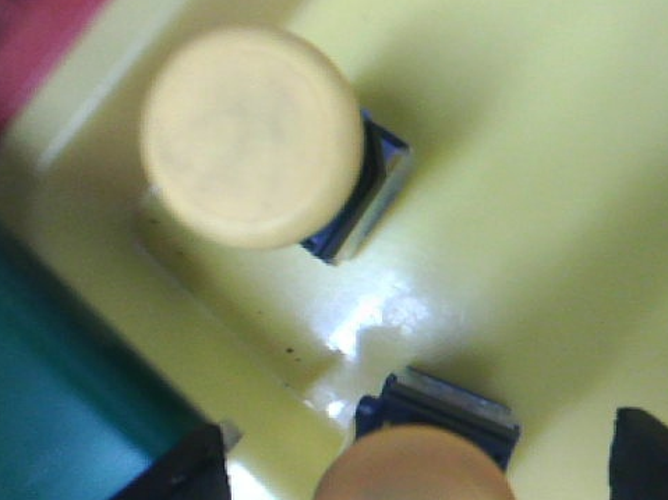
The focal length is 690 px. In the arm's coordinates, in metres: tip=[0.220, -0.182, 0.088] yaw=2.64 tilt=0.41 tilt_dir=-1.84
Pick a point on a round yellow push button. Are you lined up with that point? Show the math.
Round yellow push button: pixel (254, 133)
Going straight down, the gripper lands at: (433, 463)
Offset right in the picture ≈ -0.029 m
Offset up in the picture ≈ 0.058 m
Picture right, in the arm's axes = (cos(yaw), sin(yaw)) = (cos(2.64), sin(2.64)) = (-0.877, 0.481)
Picture up, in the arm's axes = (-sin(yaw), cos(yaw)) = (-0.481, -0.877)
Move = offset right × picture right + offset up × picture up = -0.029 × (-0.877, 0.481) + 0.058 × (-0.481, -0.877) = (-0.002, -0.065) m
Target = tip + move = (0.220, -0.182) + (-0.002, -0.065) = (0.218, -0.247) m
Distance to move = √((-0.002)² + (-0.065)²) = 0.065 m
Lined up (within 0.02 m)? 0.065 ≥ 0.02, so no
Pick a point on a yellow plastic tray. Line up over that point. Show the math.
Yellow plastic tray: pixel (626, 222)
Going straight down, the gripper lands at: (433, 463)
Offset right in the picture ≈ 0.049 m
Offset up in the picture ≈ 0.050 m
Picture right, in the arm's axes = (cos(yaw), sin(yaw)) = (cos(2.64), sin(2.64)) = (-0.877, 0.481)
Picture up, in the arm's axes = (-sin(yaw), cos(yaw)) = (-0.481, -0.877)
Move = offset right × picture right + offset up × picture up = 0.049 × (-0.877, 0.481) + 0.050 × (-0.481, -0.877) = (-0.067, -0.020) m
Target = tip + move = (0.220, -0.182) + (-0.067, -0.020) = (0.153, -0.202) m
Distance to move = √((-0.067)² + (-0.020)²) = 0.070 m
Lined up to begin with (within 0.02 m)? 0.070 ≥ 0.02, so no
